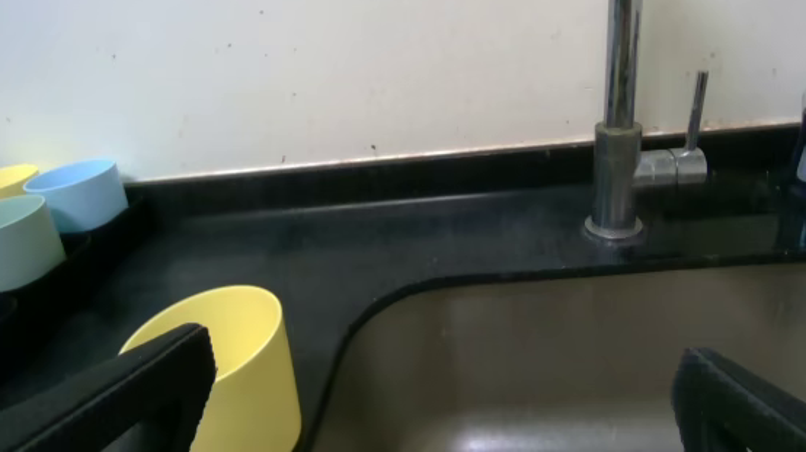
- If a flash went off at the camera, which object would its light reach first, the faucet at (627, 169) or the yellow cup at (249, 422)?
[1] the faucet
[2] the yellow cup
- [2] the yellow cup
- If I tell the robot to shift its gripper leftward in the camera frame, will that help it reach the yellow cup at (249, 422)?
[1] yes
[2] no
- [1] yes
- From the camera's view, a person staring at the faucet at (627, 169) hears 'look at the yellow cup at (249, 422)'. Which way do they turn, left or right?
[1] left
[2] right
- [1] left
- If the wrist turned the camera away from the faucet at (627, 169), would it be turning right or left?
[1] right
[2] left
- [2] left
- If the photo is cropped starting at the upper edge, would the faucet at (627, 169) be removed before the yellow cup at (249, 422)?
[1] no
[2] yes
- [2] yes
